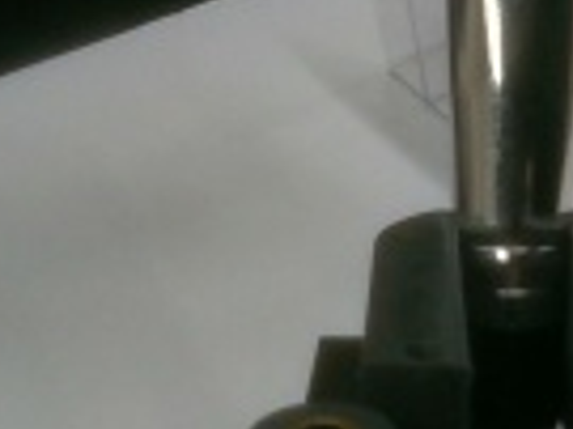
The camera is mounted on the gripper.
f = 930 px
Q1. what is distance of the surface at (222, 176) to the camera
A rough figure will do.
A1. 0.38 meters.

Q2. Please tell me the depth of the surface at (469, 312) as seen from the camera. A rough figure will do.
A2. 0.08 meters.

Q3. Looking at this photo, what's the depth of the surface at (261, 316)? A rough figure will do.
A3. 0.31 meters.

